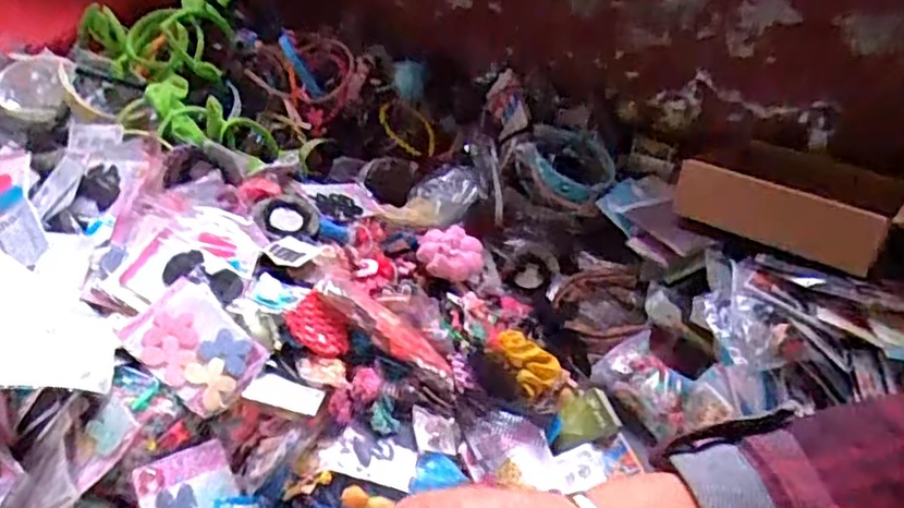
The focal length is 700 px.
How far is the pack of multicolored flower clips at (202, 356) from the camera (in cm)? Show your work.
Endpoints: (149, 305), (240, 395)
Actual size ≈ 14.3 cm
Size in the image = sqrt((240 - 149)^2 + (395 - 305)^2) = 128 px
Distance from the camera = focal length * actual size / size in the image = 700 * 14.3 / 128 = 78.2 cm
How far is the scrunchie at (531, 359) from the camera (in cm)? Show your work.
Endpoints: (505, 329), (552, 391)
Actual size ≈ 10.0 cm
Size in the image = sqrt((552 - 505)^2 + (391 - 329)^2) = 78 px
Distance from the camera = focal length * actual size / size in the image = 700 * 10.0 / 78 = 89.7 cm
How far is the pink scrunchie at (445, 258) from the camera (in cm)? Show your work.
Endpoints: (415, 253), (483, 253)
Actual size ≈ 10.4 cm
Size in the image = 483 - 415 = 68 px
Distance from the camera = focal length * actual size / size in the image = 700 * 10.4 / 68 = 107.1 cm
